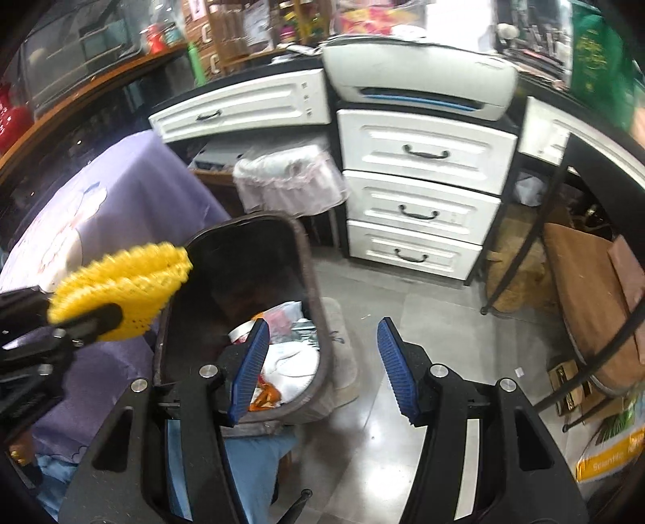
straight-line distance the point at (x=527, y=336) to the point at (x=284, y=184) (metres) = 0.986
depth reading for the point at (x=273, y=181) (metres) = 0.701
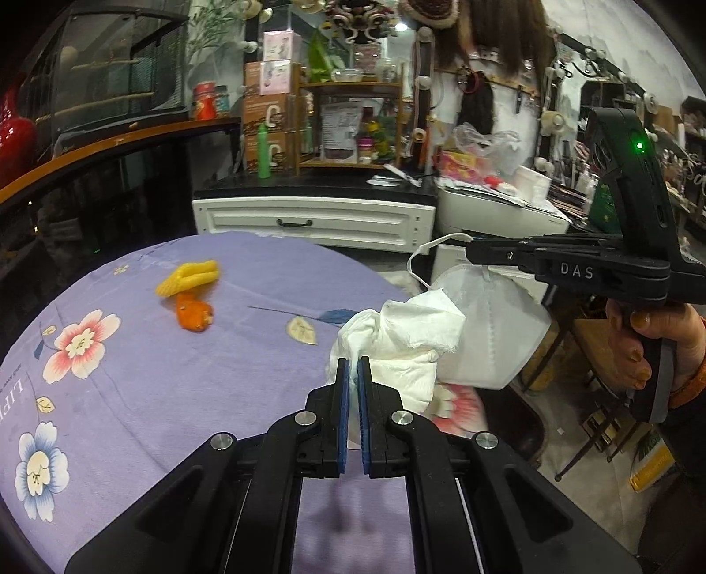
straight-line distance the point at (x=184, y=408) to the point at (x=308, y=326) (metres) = 0.161
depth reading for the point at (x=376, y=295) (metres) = 0.348
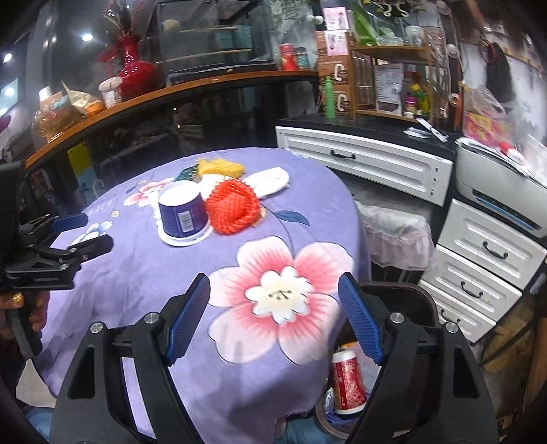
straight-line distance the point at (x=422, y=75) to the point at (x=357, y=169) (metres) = 0.524
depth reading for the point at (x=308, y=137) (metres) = 0.819
